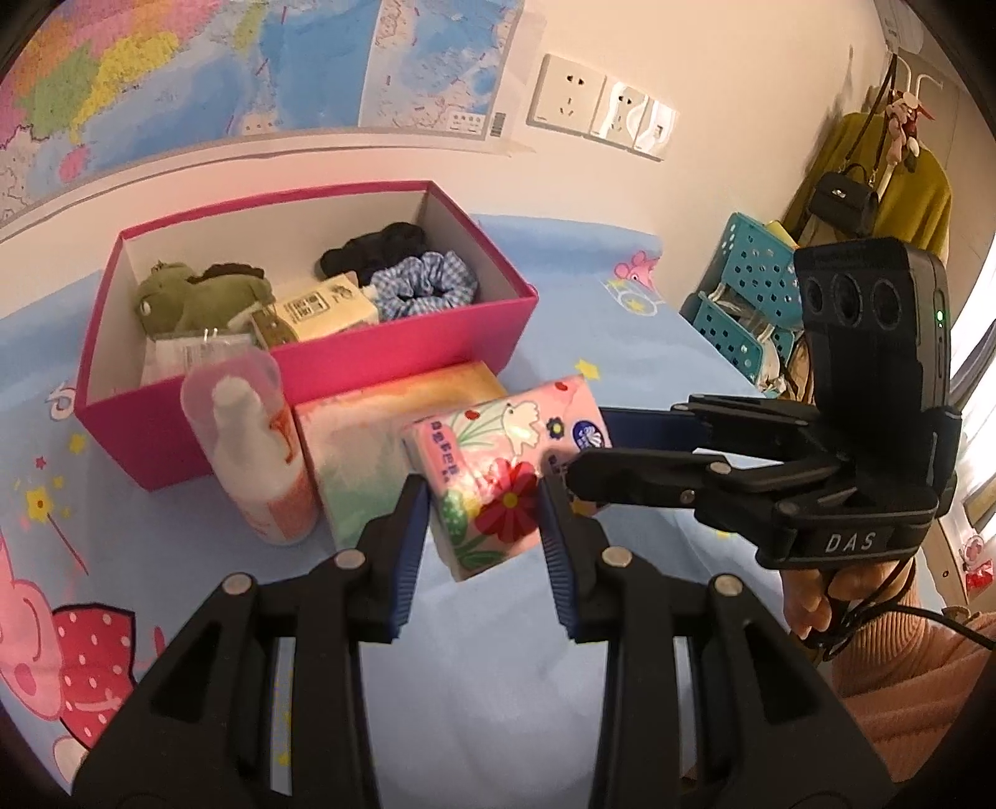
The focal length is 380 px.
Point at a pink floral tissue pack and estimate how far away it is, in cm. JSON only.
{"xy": [498, 460], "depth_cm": 12.2}
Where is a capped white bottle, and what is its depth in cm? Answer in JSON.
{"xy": [255, 460], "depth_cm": 13.1}
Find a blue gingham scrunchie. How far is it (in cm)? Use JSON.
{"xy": [423, 287], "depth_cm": 29.2}
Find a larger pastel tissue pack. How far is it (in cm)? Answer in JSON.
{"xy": [373, 424], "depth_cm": 19.1}
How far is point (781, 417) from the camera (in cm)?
13.5
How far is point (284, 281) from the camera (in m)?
0.311
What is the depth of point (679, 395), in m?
0.360
